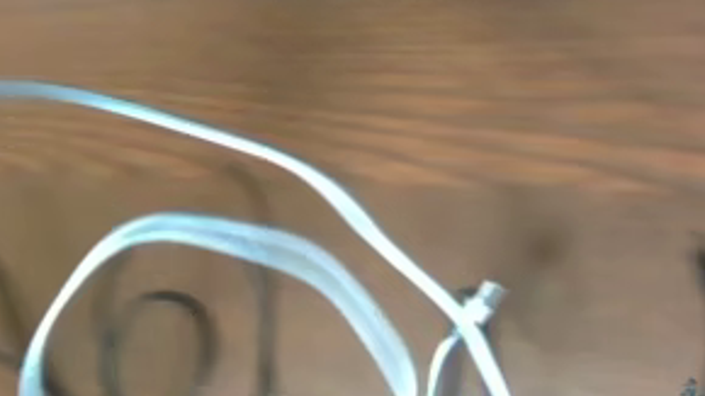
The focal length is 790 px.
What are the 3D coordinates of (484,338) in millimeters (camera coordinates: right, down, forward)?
(74, 81, 464)

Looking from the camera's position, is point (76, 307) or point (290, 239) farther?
point (76, 307)

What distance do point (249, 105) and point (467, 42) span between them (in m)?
0.158

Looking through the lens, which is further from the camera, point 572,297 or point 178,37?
point 178,37

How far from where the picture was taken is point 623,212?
1.476ft

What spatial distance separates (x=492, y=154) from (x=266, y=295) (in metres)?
0.172

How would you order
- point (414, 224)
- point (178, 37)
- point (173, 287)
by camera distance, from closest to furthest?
point (414, 224), point (173, 287), point (178, 37)

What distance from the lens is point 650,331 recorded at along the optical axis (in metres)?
0.432

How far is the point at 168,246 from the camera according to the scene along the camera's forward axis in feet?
1.846

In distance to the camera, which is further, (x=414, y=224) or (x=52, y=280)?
(x=52, y=280)

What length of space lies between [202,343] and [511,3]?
0.299m

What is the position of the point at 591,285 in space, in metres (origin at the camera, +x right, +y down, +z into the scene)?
(0.129, 0.048, 0.448)

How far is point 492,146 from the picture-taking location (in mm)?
486

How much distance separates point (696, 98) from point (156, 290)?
0.364 m

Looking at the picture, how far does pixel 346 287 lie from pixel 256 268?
0.222ft

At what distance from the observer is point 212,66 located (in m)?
0.580

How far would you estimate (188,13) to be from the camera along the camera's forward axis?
1.972 feet

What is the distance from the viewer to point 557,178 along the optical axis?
46.7 cm

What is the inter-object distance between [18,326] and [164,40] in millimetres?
256

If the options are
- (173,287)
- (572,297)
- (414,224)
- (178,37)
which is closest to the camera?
(572,297)

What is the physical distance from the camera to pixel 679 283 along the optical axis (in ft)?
1.418

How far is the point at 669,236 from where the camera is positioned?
0.439m

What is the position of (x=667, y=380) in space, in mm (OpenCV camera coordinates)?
(160, 94, 424)
